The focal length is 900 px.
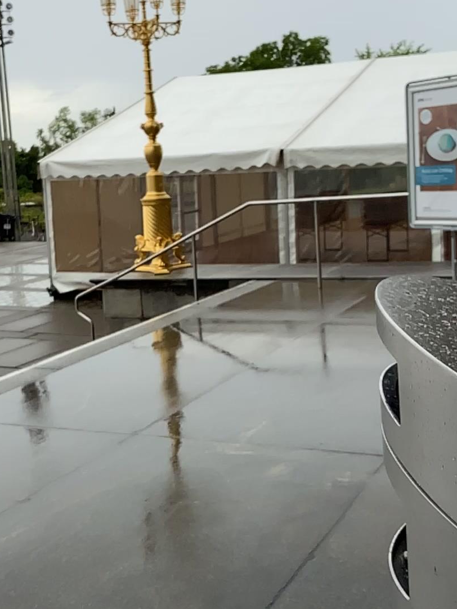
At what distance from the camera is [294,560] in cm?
323

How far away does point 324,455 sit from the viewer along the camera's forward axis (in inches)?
170

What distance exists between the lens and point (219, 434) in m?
4.63

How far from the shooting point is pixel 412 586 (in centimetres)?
99

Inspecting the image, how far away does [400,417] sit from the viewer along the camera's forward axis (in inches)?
35.9

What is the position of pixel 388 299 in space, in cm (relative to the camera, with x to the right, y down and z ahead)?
(17, -1, 101)

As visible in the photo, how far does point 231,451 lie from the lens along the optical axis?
172 inches

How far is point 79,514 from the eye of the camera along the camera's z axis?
146 inches

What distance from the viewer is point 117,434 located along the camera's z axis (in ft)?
15.5

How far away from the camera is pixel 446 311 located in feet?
3.32
